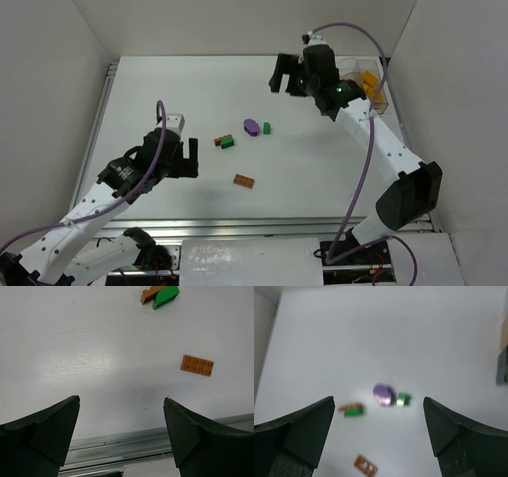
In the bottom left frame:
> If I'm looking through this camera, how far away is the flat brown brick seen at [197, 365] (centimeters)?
Roughly 31.9 centimeters.
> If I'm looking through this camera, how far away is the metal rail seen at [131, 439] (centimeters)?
Roughly 33.4 centimeters.
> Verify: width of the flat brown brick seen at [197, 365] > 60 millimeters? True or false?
false
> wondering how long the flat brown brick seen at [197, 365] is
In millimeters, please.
around 66 millimeters
